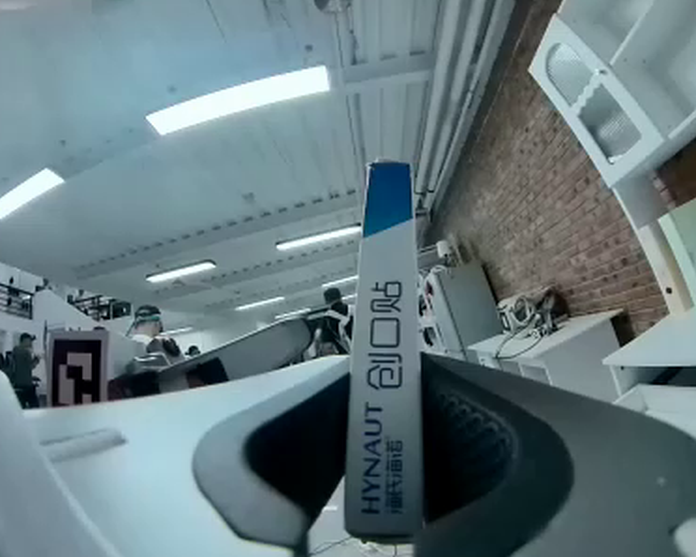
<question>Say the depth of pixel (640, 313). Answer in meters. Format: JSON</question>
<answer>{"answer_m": 1.00}</answer>
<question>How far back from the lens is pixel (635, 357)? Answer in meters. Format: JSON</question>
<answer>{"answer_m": 0.53}</answer>
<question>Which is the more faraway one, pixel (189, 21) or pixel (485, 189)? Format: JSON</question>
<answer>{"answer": "pixel (485, 189)"}</answer>
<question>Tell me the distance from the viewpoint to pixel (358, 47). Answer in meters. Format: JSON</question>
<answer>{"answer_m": 1.60}</answer>
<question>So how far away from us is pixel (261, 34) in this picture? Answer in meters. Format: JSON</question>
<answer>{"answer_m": 1.37}</answer>
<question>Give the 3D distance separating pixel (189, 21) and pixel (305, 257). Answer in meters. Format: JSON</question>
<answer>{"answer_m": 3.74}</answer>
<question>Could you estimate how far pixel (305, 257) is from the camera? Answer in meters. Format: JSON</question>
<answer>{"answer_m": 4.73}</answer>
